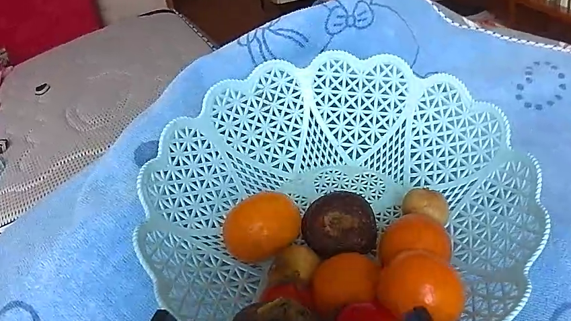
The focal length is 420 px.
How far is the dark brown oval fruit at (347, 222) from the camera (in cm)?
23.0
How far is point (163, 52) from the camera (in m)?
1.59
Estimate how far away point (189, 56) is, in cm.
148.7
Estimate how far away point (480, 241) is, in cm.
21.3
